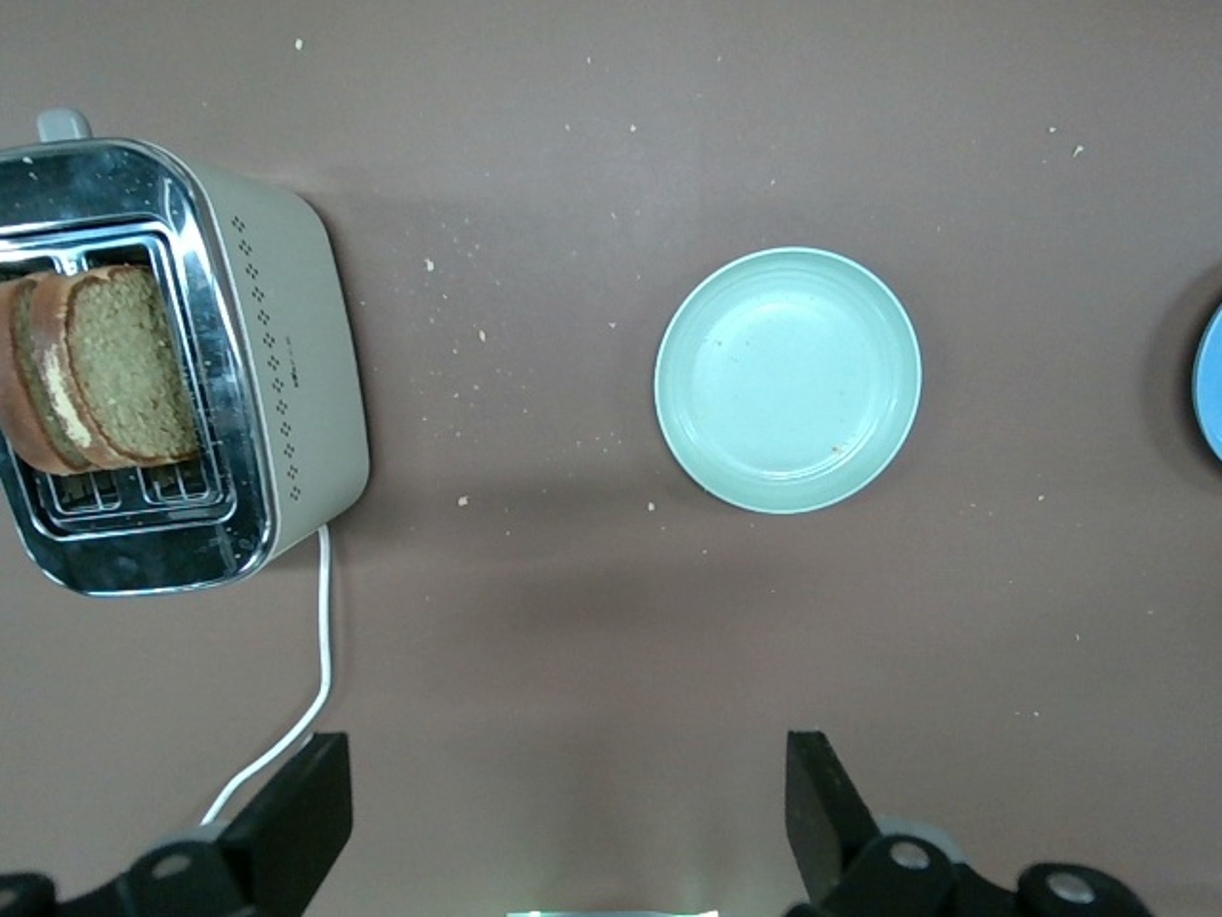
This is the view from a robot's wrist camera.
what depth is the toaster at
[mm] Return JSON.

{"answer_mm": 407}

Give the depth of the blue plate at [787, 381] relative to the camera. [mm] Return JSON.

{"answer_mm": 568}

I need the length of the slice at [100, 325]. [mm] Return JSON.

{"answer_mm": 99}

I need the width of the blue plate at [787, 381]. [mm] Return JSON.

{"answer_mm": 197}

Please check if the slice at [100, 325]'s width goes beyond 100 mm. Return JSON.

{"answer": false}

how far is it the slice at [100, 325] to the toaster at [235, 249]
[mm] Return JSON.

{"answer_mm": 79}

